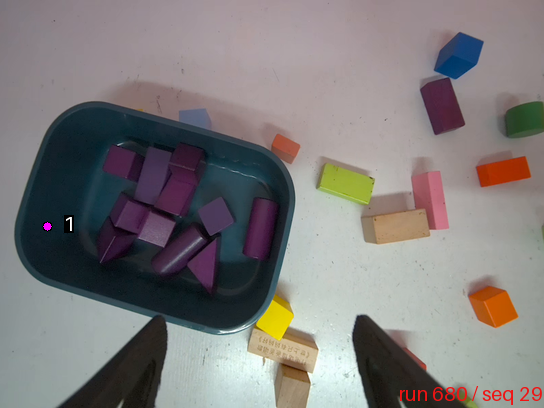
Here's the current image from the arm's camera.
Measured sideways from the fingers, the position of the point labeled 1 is twenty-one centimetres to the left.
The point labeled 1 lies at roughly twenty-three centimetres from the camera.
